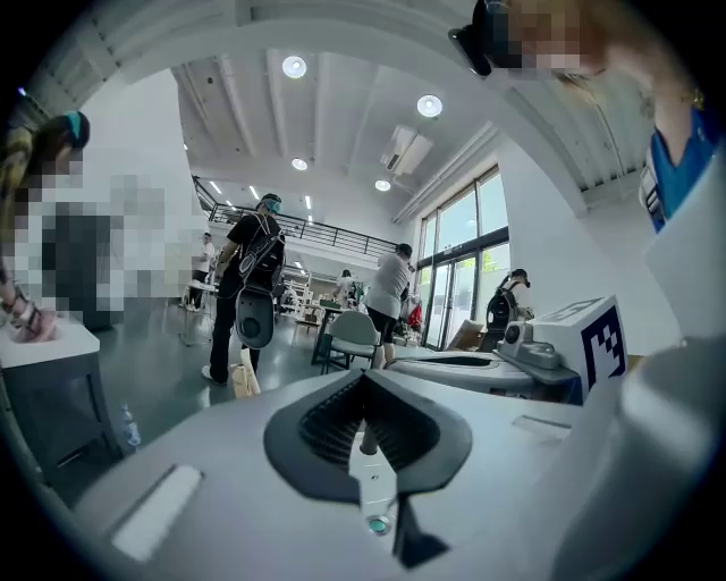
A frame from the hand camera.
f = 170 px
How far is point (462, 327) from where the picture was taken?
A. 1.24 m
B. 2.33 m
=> B
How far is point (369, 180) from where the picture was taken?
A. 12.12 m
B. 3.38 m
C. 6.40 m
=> C
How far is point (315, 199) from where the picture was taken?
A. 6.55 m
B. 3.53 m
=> A
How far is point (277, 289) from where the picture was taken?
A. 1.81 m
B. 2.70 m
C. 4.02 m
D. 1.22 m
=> C
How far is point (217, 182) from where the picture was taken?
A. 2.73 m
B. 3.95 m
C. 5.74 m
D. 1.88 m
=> C
